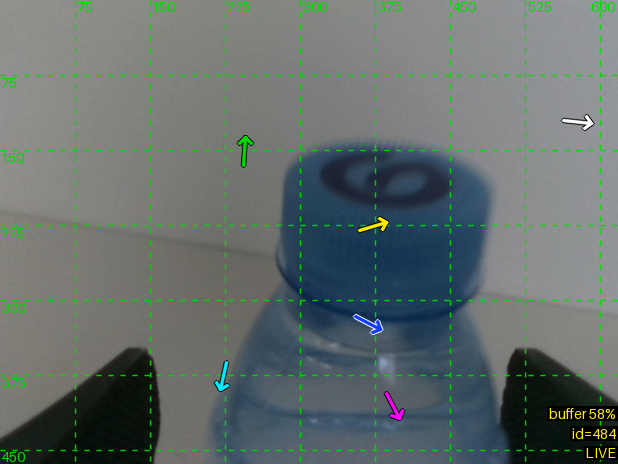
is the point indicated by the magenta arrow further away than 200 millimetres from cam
yep
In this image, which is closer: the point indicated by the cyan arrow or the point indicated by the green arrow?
the point indicated by the cyan arrow
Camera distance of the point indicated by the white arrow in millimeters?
267 millimetres
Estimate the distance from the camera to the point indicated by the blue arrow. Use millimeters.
289 millimetres
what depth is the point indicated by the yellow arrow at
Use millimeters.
311 millimetres
